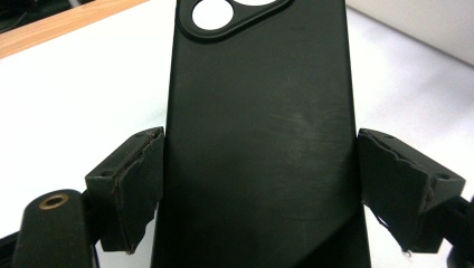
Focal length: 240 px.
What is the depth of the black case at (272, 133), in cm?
9.9
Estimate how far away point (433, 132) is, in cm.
20.2
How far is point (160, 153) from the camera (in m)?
0.093
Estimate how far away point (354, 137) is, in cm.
9.7
